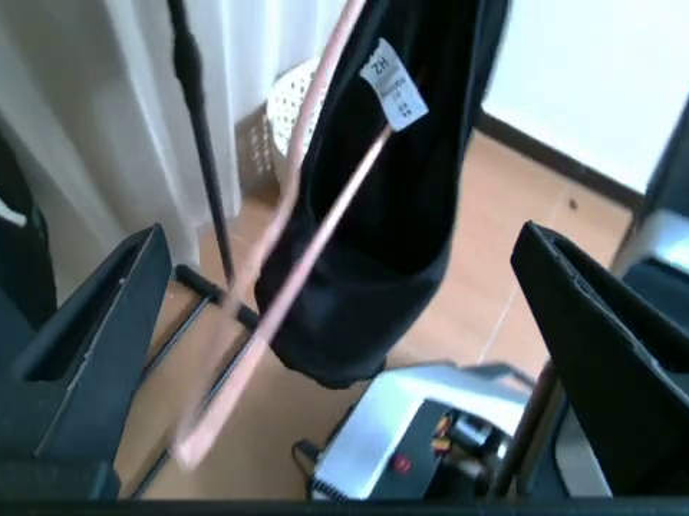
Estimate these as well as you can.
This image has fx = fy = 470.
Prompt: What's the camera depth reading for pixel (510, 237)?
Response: It's about 1.506m away.

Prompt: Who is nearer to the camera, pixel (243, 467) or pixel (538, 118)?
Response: Pretty sure it's pixel (243, 467).

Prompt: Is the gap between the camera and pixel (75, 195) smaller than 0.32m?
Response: nope

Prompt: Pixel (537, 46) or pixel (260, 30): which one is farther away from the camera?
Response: Pixel (537, 46), I'd say.

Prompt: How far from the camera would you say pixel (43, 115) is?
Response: About 0.636m.

